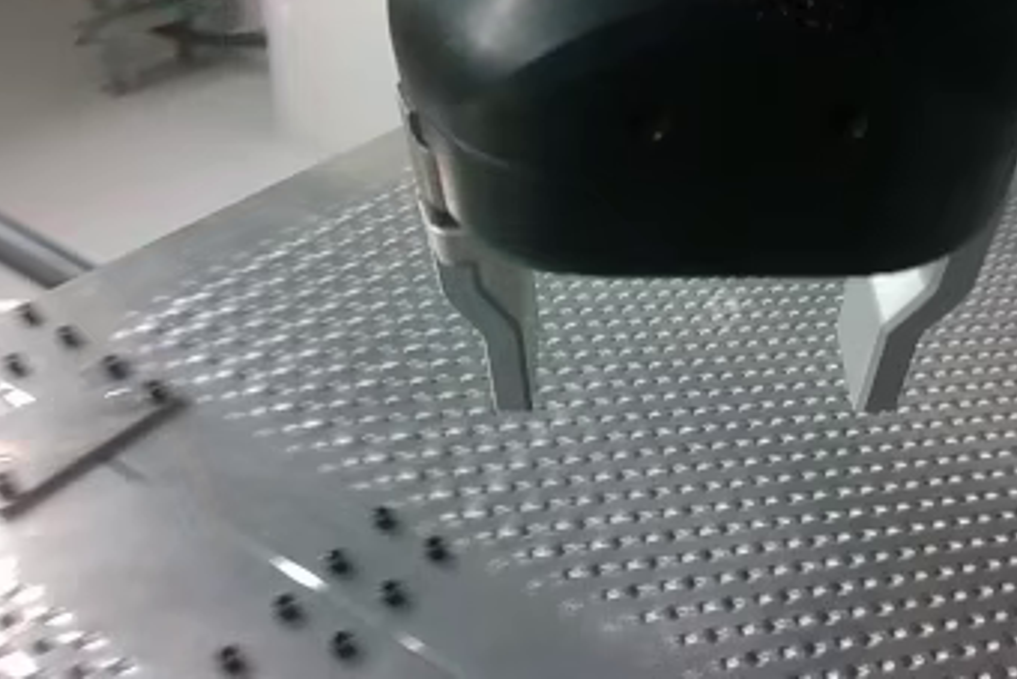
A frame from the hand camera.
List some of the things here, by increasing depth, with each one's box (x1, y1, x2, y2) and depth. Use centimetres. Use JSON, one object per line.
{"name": "black bolt", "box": [329, 631, 359, 661], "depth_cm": 37.5}
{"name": "black bolt", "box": [272, 592, 302, 625], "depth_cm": 38.3}
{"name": "black bolt", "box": [380, 580, 407, 607], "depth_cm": 39.8}
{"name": "black bolt", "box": [323, 547, 353, 577], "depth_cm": 40.1}
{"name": "black bolt", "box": [102, 356, 132, 380], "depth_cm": 47.0}

